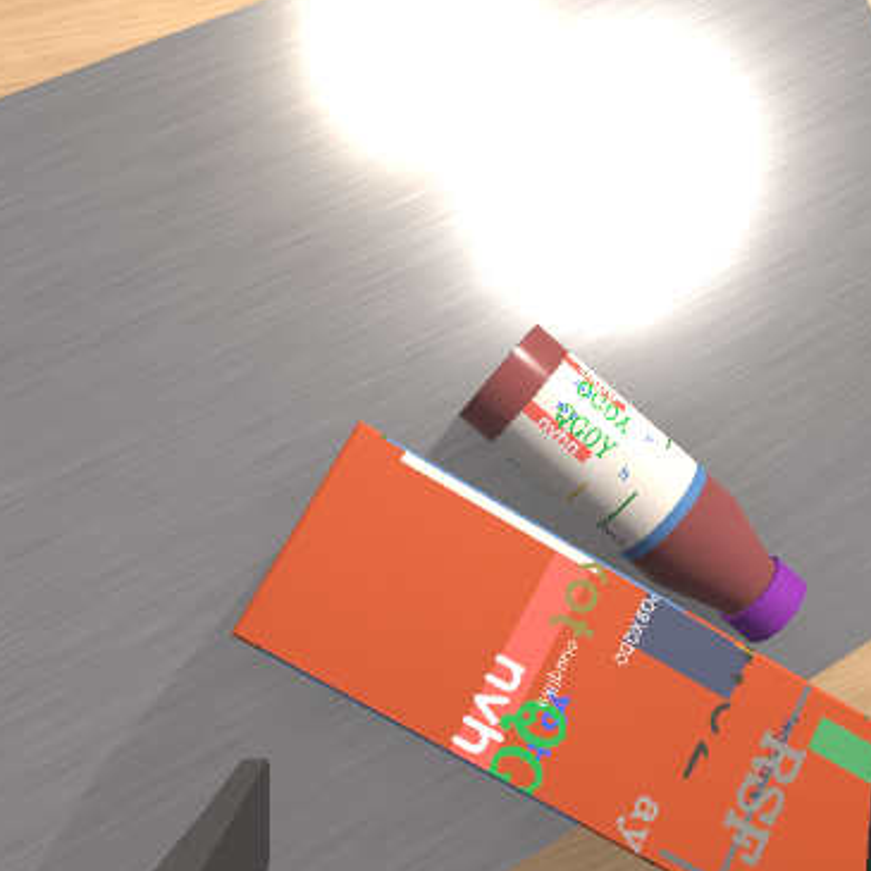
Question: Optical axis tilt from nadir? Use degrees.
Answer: 9 deg

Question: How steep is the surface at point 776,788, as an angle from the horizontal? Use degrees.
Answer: 0 deg

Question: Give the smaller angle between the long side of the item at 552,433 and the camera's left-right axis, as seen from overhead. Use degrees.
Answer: 40 deg

